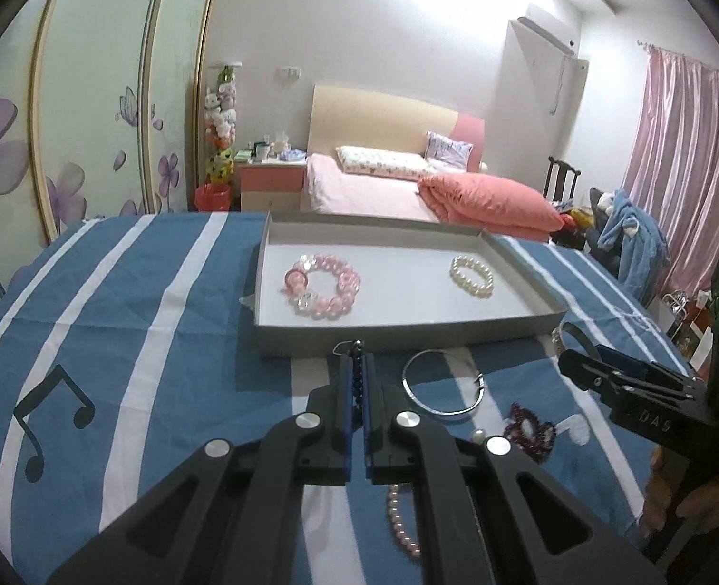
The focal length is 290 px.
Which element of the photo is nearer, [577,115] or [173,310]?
[173,310]

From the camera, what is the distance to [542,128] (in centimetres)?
222.5

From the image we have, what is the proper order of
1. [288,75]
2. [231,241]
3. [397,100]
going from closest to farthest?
1. [231,241]
2. [288,75]
3. [397,100]

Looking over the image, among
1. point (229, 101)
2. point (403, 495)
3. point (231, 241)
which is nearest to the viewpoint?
point (403, 495)

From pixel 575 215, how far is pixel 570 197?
0.531m

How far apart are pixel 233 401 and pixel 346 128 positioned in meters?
2.194

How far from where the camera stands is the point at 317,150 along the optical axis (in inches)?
78.71

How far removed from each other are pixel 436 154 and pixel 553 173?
48.94 inches

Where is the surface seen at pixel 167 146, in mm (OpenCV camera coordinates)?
(-1143, -871, 1305)

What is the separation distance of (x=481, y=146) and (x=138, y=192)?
2574 millimetres

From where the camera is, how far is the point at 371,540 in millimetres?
119

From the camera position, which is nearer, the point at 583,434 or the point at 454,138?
the point at 583,434

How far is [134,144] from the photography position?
0.949 metres

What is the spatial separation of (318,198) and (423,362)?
129.7 cm

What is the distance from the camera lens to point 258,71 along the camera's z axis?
5.196 ft

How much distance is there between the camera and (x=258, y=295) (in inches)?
8.55

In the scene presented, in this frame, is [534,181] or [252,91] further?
[534,181]

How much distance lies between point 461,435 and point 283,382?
13.5cm

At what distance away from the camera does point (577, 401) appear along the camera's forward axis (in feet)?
0.704

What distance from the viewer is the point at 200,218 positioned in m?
0.387

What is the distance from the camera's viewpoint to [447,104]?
2.006m

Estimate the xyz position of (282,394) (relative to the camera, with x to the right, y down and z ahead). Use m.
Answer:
(-0.054, 0.071, 0.191)

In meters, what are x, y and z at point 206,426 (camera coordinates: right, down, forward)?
(-0.100, 0.087, 0.157)
